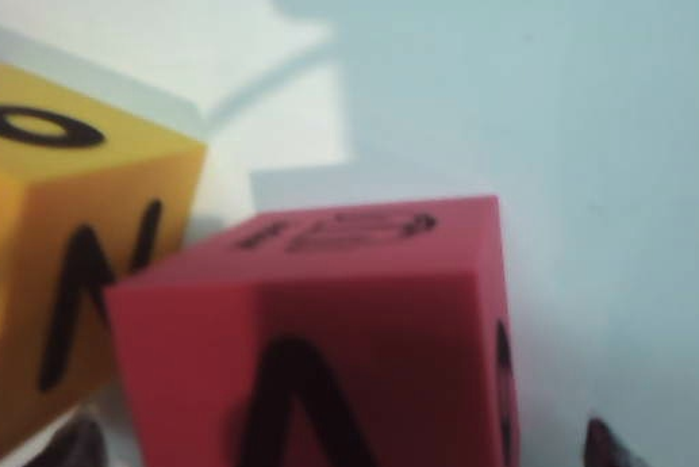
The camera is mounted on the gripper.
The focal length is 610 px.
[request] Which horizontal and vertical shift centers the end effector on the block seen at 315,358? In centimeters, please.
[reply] left 0.2; up 2.2
